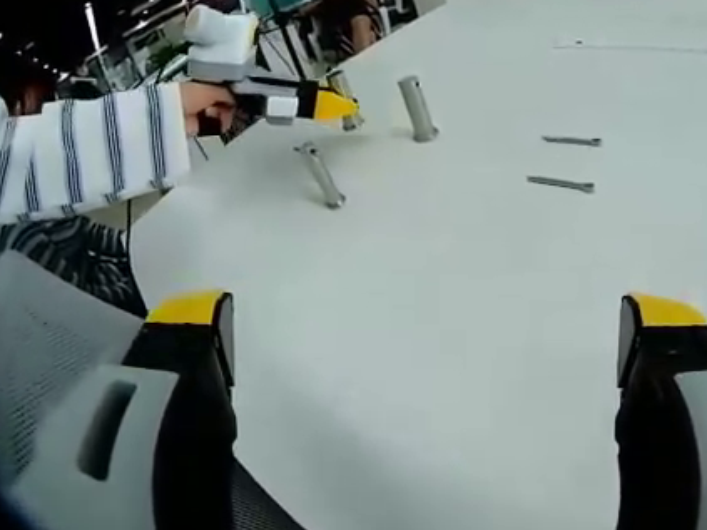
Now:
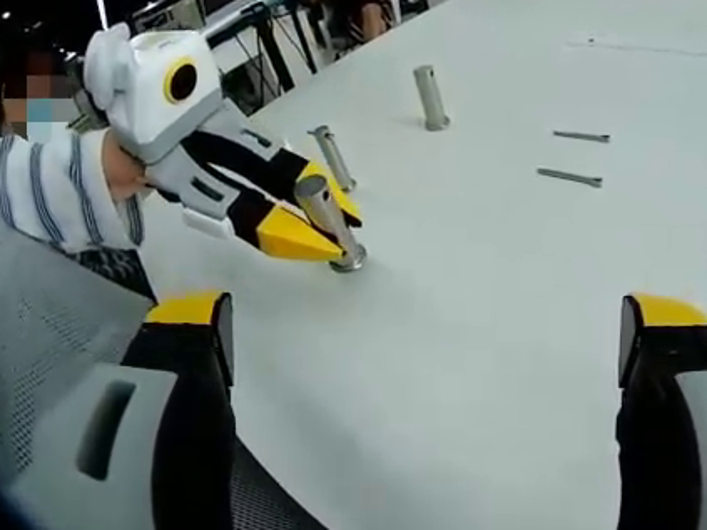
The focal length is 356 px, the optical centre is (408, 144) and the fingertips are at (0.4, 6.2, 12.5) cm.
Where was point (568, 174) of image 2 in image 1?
[559, 180]
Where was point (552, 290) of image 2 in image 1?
[545, 298]
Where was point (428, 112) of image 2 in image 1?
[416, 124]
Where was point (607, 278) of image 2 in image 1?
[602, 283]
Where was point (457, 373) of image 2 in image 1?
[452, 382]
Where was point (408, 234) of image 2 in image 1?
[400, 245]
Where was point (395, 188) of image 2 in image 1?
[385, 199]
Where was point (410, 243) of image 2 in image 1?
[401, 254]
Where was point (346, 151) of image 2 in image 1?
[333, 166]
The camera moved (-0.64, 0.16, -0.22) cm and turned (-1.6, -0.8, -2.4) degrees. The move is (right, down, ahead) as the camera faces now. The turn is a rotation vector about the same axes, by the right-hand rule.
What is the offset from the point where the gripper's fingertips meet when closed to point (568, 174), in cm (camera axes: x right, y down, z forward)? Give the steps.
Match in image 1: (559, 180)
Lens distortion: small
With the camera's turn undone = (559, 180) rotated by (1.6, 0.8, 2.4) degrees = (563, 177)
Shift in x = 563 − 568 = -5 px, too small to triangulate
Estimated depth ≈ 25.2 cm
Right of the camera ≈ 12.2 cm
Down from the camera ≈ 2.2 cm
From the fingertips = (right, down, depth) − fingertips = (12.2, 2.2, 25.2) − (0.4, 6.2, 12.5) = (11.8, -4.0, 12.7) cm
Would closing now pinch that exact spot? no
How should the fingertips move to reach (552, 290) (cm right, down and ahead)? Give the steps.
Match in image 1: (545, 298)
Lens distortion: too large to triangulate
Estimated depth ≈ 17.6 cm
Right of the camera ≈ 8.0 cm
Down from the camera ≈ 8.2 cm
From the fingertips = (right, down, depth) − fingertips = (8.0, 8.2, 17.6) − (0.4, 6.2, 12.5) = (7.6, 2.0, 5.1) cm
Would closing now pinch that exact spot? no
